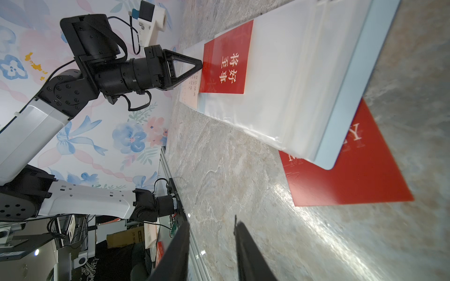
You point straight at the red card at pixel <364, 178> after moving 0.125 m to the right and 0.002 m up.
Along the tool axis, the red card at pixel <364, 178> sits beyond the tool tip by 0.044 m.
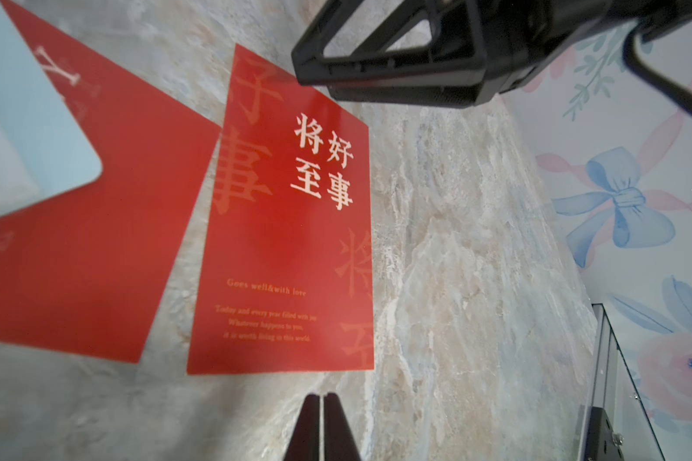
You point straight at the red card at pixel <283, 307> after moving 0.017 m to the left and 0.004 m up.
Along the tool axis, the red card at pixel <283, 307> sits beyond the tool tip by 0.040 m.
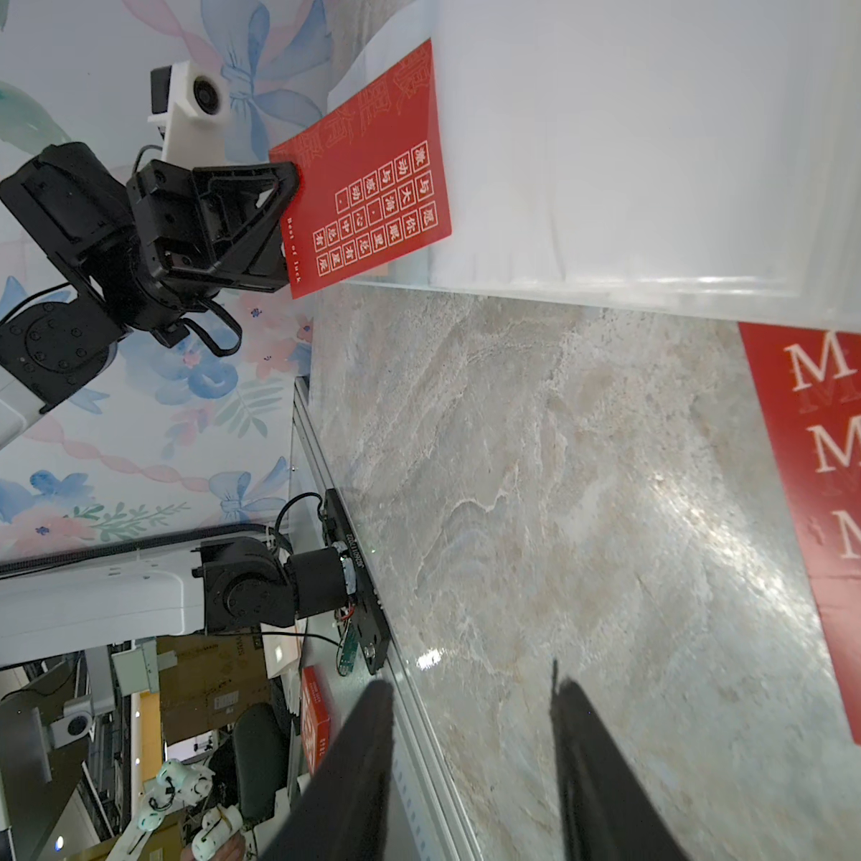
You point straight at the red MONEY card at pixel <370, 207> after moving 0.068 m to the left and 0.071 m up.
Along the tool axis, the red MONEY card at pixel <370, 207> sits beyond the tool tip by 0.246 m.
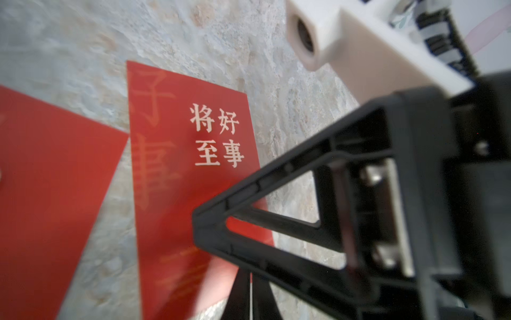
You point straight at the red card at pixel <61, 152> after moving 0.087 m to the left and 0.055 m up.
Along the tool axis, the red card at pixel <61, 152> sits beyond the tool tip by 0.013 m.
